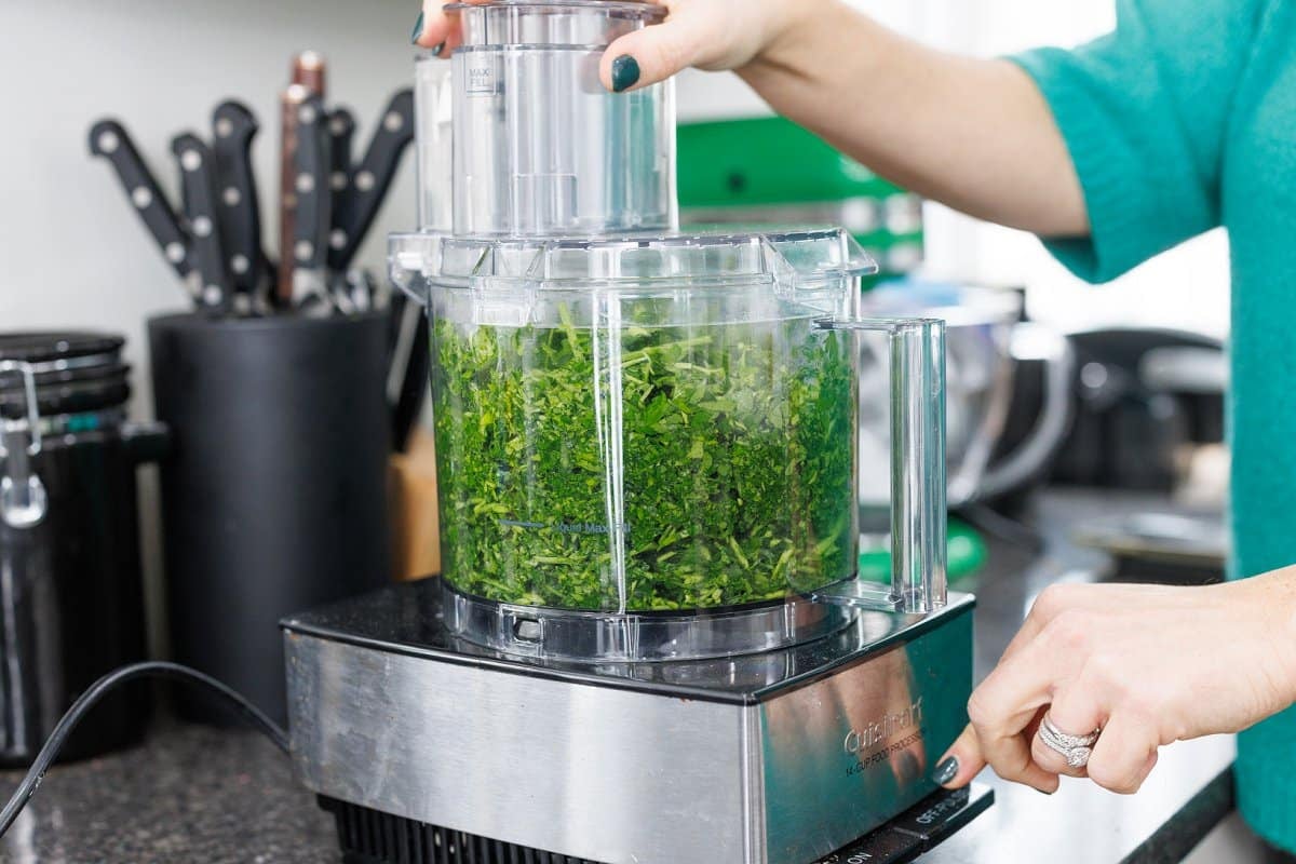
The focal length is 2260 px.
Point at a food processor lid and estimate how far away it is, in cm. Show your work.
Location: (630, 259)
Opposite edges: (393, 264), (871, 259)
Size in pixels = sqrt((871 - 393)**2 + (264 - 259)**2) = 478 px
Real size ~ 20.8 cm
Distance from the camera = focal length * real size / size in pixels = 2260 * 20.8 / 478 = 98.3 cm
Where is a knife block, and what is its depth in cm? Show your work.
Location: (266, 483)
Opposite edges: (227, 720), (289, 316)
Size in pixels = sqrt((289 - 227)**2 + (720 - 316)**2) = 409 px
Real size ~ 22.6 cm
Distance from the camera = focal length * real size / size in pixels = 2260 * 22.6 / 409 = 124.9 cm
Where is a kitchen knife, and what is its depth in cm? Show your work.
Location: (287, 190)
Opposite edges: (283, 307), (293, 84)
Size in pixels = sqrt((293 - 283)**2 + (307 - 84)**2) = 223 px
Real size ~ 12.9 cm
Distance from the camera = focal length * real size / size in pixels = 2260 * 12.9 / 223 = 130.7 cm
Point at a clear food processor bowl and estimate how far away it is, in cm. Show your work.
Location: (667, 441)
Opposite edges: (434, 402), (940, 483)
Size in pixels = sqrt((940 - 434)**2 + (483 - 402)**2) = 512 px
Real size ~ 22.4 cm
Distance from the camera = focal length * real size / size in pixels = 2260 * 22.4 / 512 = 98.9 cm
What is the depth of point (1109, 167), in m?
1.233
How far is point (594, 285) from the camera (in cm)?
97.3
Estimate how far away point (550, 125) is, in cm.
102.5
